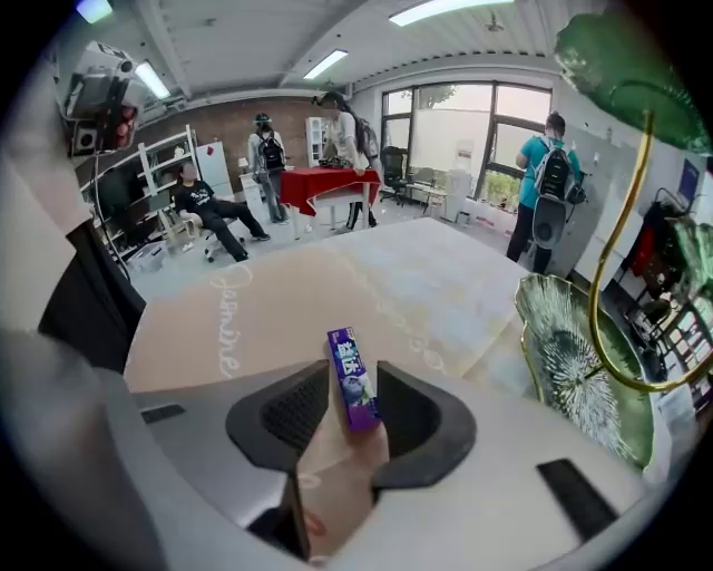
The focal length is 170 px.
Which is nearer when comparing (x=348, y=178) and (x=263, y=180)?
(x=348, y=178)

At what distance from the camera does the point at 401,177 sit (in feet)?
10.91

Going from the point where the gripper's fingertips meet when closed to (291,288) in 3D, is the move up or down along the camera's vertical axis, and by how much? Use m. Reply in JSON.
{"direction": "up", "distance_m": 0.045}

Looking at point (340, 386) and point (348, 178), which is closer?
point (340, 386)

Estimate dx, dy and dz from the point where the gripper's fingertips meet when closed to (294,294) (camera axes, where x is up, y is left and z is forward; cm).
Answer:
(3.8, 6.0, 8.1)

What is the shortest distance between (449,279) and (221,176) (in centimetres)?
436.4

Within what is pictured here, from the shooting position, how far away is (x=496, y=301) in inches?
6.89

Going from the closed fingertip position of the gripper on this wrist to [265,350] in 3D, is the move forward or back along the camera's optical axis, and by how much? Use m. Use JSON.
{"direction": "forward", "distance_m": 0.027}

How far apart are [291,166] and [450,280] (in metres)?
4.37

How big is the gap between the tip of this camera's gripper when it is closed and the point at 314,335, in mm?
51

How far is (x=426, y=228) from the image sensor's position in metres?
0.34

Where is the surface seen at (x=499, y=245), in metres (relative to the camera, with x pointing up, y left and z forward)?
(0.517, -2.120, 1.956)

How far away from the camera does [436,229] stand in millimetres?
342

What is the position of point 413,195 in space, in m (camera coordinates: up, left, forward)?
(1.802, -1.275, 3.195)

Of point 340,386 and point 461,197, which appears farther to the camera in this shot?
point 461,197

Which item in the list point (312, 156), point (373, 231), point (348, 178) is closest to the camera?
point (373, 231)

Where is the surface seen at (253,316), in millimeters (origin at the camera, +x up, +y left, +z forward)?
(-37, 106, 162)

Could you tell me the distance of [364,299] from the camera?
18.2 centimetres

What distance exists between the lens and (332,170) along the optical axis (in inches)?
45.87

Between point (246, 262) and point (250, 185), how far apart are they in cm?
419.4

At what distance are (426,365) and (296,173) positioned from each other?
1420 millimetres

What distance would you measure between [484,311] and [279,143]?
276.5cm

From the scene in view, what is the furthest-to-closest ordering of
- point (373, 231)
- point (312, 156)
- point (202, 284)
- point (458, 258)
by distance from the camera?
1. point (312, 156)
2. point (373, 231)
3. point (458, 258)
4. point (202, 284)

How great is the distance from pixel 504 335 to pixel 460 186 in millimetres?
3033

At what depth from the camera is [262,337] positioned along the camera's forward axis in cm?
14.4

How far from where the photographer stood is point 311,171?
114.8cm

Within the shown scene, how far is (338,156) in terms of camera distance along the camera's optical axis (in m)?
1.34
